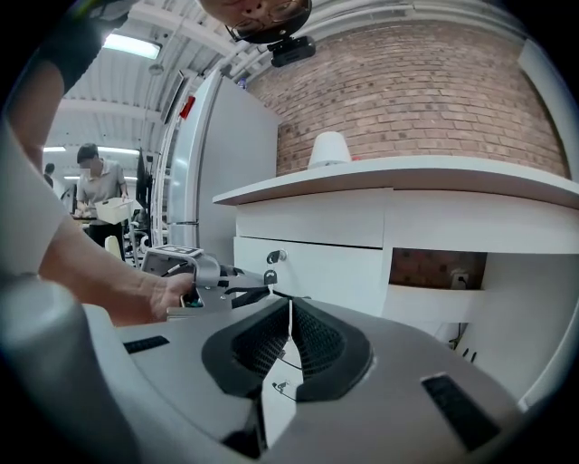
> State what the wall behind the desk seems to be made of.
Brick
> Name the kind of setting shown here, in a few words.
An indoor workspace or lab
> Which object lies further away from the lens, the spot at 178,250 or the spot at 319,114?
spot at 319,114
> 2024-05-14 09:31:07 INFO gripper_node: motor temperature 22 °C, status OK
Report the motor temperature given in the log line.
22 °C
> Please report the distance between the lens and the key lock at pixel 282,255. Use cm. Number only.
24.5
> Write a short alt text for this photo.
Gripper facing a white desk drawer
